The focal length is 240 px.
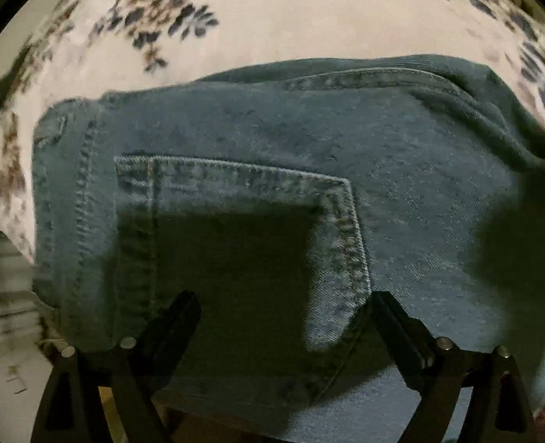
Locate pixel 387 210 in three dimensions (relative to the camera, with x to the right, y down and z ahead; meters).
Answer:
(0.070, -0.007, 0.134)

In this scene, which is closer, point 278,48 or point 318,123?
point 318,123

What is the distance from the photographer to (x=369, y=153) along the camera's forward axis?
0.136 m

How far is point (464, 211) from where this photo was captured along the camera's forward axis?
13.2 centimetres

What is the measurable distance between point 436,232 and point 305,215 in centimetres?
9.2

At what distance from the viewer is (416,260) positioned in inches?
5.06

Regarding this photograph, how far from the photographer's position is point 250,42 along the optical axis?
19.4 cm

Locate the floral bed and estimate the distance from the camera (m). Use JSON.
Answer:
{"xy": [321, 20], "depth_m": 0.183}

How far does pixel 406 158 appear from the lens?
5.34 inches

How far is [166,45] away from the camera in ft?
0.710

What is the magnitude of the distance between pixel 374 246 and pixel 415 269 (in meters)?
0.033

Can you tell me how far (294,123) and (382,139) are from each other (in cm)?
5.8

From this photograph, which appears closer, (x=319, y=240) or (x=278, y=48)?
(x=319, y=240)

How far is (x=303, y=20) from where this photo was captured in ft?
0.610

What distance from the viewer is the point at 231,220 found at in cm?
13.5

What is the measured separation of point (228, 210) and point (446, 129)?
0.168m

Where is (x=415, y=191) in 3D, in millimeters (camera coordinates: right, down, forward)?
(93, -20, 135)
